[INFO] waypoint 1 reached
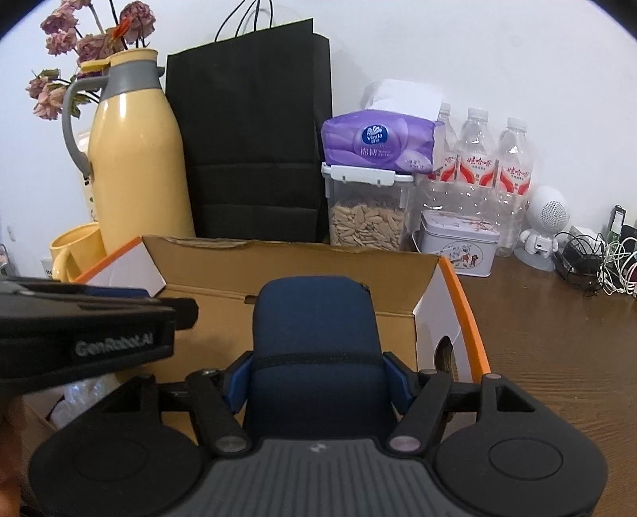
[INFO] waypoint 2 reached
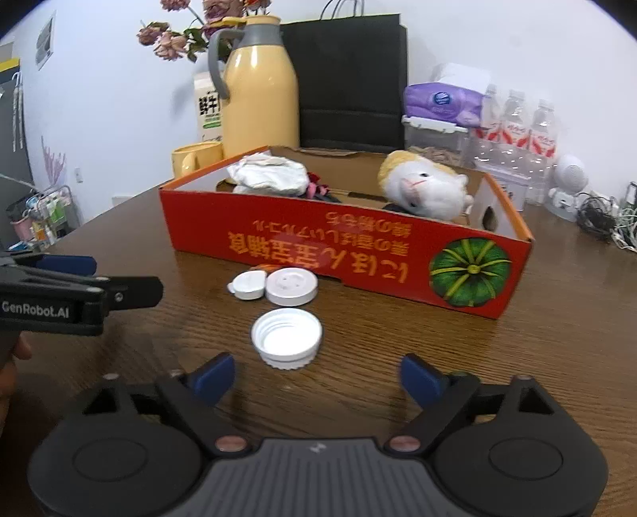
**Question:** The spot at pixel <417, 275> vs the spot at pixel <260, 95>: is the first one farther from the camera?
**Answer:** no

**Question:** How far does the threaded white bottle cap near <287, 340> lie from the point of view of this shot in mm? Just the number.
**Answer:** 170

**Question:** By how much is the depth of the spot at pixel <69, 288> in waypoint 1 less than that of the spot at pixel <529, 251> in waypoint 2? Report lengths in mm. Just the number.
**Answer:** 27

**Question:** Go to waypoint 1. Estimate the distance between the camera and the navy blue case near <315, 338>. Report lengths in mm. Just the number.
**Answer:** 118

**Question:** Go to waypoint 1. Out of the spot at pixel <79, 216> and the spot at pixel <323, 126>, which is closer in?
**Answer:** spot at pixel <323, 126>

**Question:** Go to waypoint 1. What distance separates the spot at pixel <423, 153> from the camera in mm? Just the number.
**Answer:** 282

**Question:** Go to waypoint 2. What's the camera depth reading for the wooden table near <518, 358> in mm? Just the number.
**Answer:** 169

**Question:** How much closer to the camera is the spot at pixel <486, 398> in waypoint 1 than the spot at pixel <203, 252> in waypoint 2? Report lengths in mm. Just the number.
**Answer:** 204

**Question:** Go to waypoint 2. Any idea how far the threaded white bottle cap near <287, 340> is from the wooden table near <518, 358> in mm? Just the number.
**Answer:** 159

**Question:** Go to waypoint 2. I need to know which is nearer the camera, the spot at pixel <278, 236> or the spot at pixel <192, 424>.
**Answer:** spot at pixel <192, 424>

